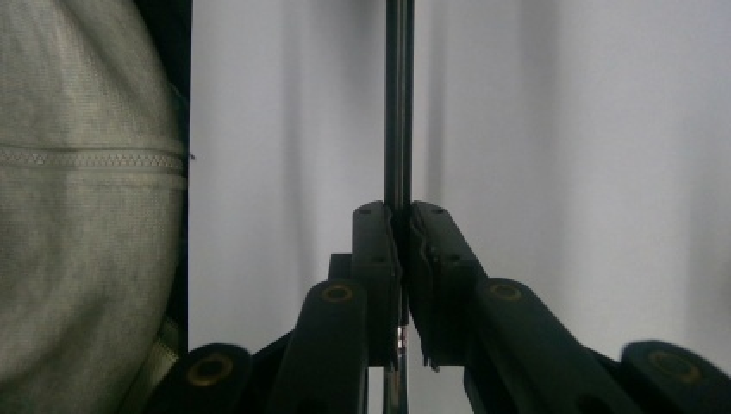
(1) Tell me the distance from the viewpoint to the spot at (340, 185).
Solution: approx. 0.181 m
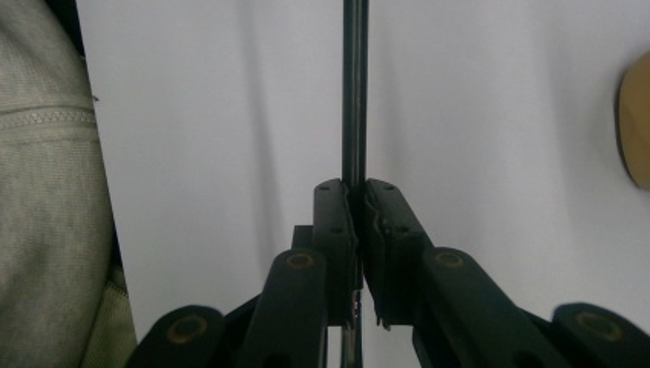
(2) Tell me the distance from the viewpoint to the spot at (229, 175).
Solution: approx. 0.179 m
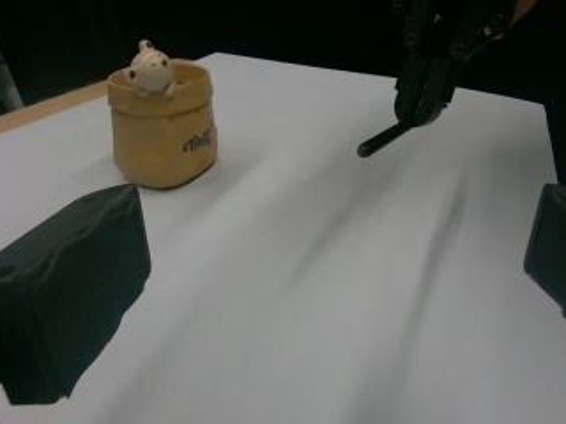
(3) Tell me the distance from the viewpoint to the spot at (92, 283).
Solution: approx. 0.071 m
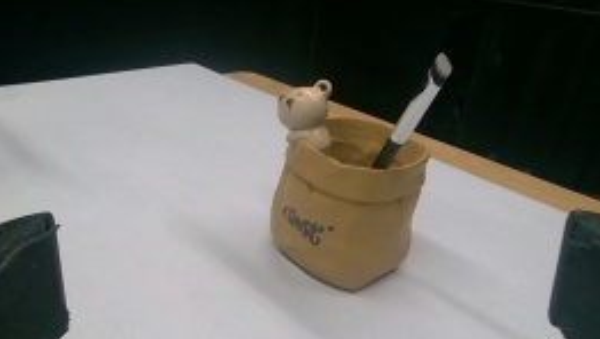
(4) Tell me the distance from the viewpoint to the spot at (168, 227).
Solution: approx. 0.323 m
